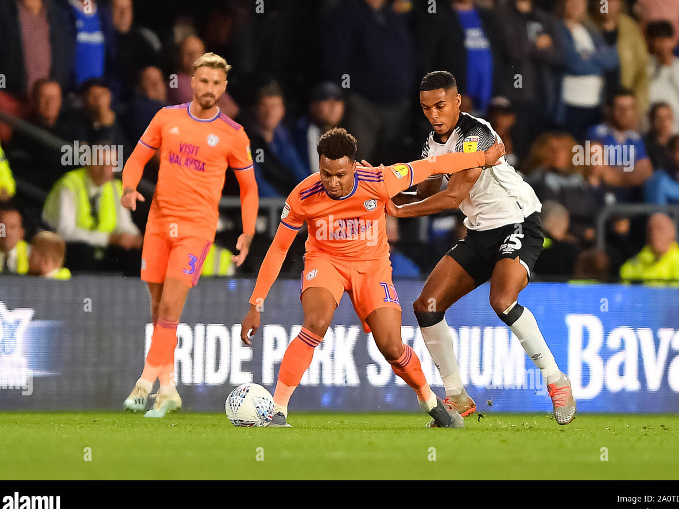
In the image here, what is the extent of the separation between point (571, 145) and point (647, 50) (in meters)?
1.48

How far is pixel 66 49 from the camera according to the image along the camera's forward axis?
9958 mm

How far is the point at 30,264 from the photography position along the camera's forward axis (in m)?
9.20

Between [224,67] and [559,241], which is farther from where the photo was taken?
[559,241]

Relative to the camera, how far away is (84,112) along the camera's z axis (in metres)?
9.68

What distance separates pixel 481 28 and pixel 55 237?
14.2 feet

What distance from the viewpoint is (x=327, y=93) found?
10.1 m

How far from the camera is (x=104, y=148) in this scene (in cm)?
961

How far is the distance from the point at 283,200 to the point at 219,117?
5.42ft

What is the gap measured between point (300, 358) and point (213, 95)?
224 cm

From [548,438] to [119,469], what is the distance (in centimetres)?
274

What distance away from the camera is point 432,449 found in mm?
5807

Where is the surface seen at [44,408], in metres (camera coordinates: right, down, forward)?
(-2.24, 1.17, 8.64)

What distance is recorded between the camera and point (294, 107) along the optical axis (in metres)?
10.3

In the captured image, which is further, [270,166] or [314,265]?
[270,166]

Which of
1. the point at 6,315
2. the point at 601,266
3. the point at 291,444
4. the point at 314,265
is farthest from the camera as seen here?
the point at 601,266

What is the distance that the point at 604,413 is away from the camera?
9202 millimetres

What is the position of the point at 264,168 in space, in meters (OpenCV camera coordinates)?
(-0.66, -0.76, 10.05)

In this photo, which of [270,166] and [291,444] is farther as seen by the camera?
[270,166]

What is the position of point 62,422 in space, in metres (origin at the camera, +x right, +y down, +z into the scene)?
(-1.80, 1.09, 7.36)

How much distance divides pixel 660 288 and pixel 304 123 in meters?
3.40

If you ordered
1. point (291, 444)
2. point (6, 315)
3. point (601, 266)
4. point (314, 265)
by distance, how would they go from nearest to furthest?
point (291, 444) → point (314, 265) → point (6, 315) → point (601, 266)

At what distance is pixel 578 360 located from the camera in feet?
30.2
